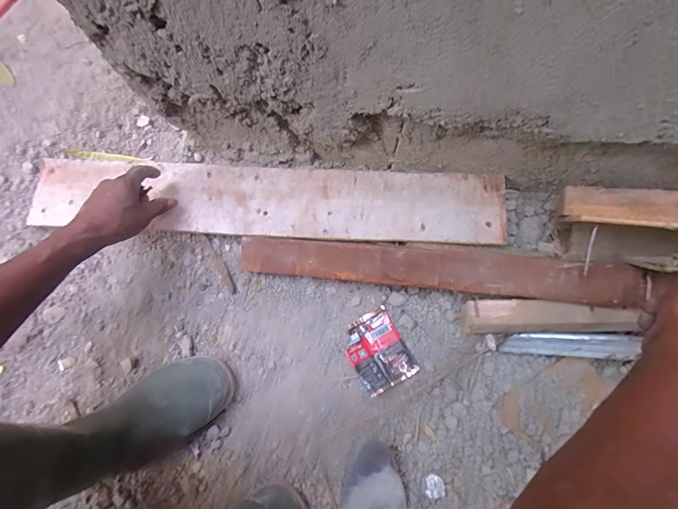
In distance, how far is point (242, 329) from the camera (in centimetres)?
58.4

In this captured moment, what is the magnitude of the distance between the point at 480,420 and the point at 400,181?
37.8 centimetres

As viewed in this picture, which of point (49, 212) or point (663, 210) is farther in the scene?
point (49, 212)

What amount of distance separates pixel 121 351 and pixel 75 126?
0.403m

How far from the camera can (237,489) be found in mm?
538

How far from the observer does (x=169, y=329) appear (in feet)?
1.910

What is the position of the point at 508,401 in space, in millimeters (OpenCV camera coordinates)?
(253, 219, 554)

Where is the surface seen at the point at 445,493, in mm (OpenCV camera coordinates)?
(153, 343, 533)

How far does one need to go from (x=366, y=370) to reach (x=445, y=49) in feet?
1.406

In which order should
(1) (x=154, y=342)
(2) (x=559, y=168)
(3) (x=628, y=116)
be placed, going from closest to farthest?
(3) (x=628, y=116), (2) (x=559, y=168), (1) (x=154, y=342)

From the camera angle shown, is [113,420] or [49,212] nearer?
[113,420]

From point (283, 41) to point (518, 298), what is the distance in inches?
17.14

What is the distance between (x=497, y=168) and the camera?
1.809ft

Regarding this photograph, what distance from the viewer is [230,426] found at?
0.559 metres

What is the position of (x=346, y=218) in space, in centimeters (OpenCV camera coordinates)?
(1.1, -5.5, 57.2)

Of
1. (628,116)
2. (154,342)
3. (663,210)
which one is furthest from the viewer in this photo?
(154,342)

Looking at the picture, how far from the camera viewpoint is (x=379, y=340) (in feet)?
1.903

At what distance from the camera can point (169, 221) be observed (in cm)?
58.1

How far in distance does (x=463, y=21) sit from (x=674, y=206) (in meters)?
0.372

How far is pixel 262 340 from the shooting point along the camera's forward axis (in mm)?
583

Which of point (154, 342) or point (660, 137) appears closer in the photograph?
point (660, 137)

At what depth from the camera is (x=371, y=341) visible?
0.581 meters

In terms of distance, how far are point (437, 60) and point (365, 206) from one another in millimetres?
256
